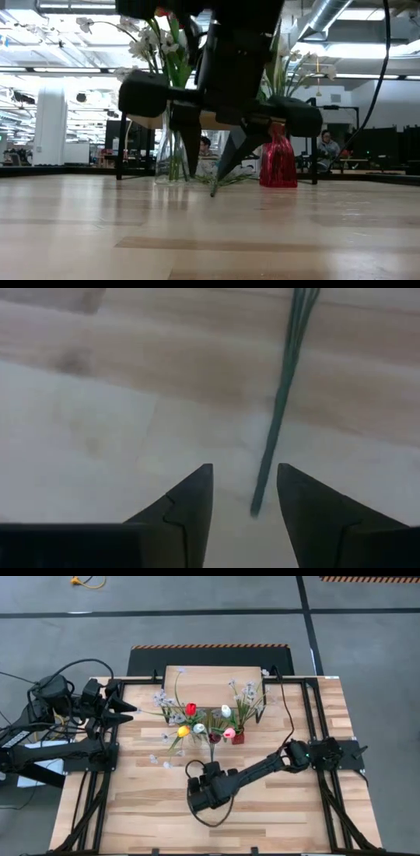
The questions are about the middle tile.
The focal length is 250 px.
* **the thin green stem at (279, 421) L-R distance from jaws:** 2 cm to the right
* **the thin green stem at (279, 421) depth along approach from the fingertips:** 3 cm
